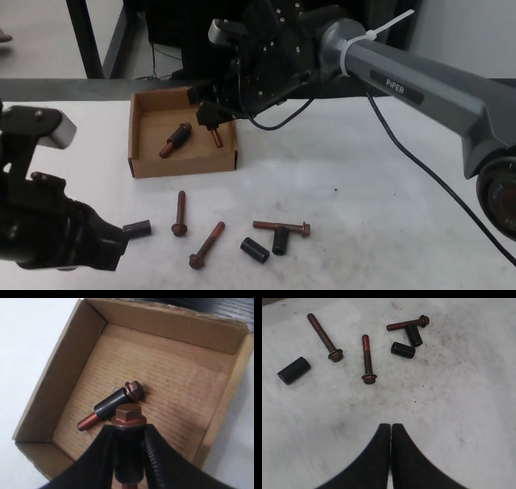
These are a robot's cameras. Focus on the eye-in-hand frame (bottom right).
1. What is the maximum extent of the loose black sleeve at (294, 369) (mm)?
35 millimetres.
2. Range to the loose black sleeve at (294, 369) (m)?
0.229 metres.
